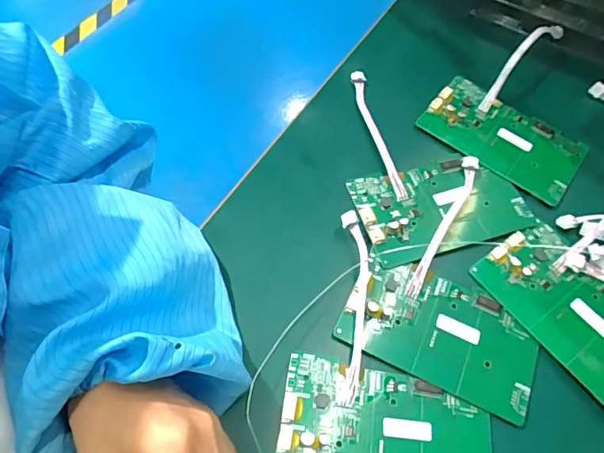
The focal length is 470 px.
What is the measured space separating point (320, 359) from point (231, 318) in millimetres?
66

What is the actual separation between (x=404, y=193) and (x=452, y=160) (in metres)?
0.05

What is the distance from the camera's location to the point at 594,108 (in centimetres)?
44.6

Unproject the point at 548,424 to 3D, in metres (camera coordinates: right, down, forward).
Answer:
(0.159, 0.128, 0.306)

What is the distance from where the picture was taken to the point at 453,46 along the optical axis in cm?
47.3

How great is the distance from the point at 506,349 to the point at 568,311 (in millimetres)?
56

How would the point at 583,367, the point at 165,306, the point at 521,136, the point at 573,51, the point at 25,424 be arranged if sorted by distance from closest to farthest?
the point at 25,424, the point at 165,306, the point at 583,367, the point at 521,136, the point at 573,51

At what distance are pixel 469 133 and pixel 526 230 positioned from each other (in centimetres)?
10.0

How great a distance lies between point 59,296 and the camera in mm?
259

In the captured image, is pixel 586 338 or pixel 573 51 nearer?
pixel 586 338

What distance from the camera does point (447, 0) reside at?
19.61 inches

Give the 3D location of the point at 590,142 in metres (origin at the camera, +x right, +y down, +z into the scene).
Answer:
(0.259, -0.075, 0.426)

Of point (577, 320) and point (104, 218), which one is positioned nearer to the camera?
point (104, 218)

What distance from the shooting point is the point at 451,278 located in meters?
0.35

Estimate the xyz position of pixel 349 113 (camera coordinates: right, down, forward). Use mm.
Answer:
(42, -101, 424)

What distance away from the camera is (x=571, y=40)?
0.47 meters

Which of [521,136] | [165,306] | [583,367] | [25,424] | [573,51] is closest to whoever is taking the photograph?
[25,424]

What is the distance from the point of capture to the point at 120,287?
0.26 metres

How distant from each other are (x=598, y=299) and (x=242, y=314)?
25.6cm

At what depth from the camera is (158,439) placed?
0.23m

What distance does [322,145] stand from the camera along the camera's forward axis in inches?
15.91

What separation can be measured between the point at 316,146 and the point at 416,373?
19.8cm

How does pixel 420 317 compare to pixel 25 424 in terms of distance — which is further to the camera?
pixel 420 317
